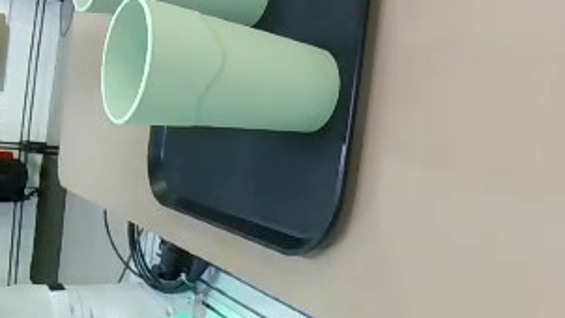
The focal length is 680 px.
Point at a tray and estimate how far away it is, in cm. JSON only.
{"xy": [268, 187], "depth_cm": 56.9}
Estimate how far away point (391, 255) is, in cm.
43.6
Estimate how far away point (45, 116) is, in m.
4.36
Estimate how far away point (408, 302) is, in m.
0.42
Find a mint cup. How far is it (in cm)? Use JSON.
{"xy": [180, 66], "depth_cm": 41.5}
